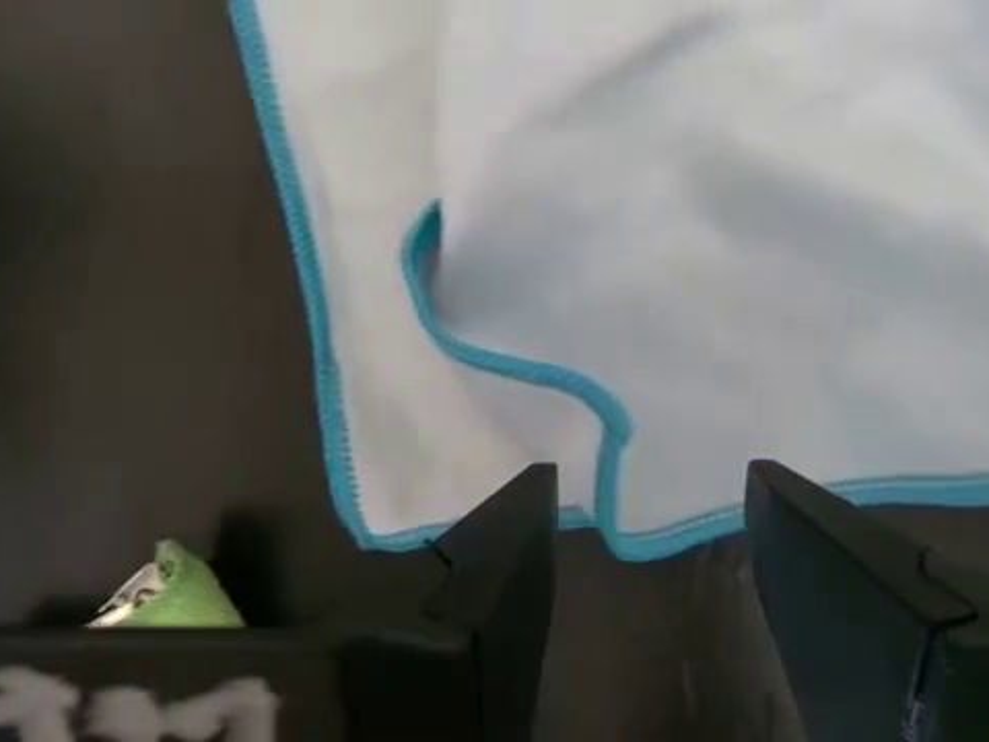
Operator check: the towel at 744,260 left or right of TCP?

right

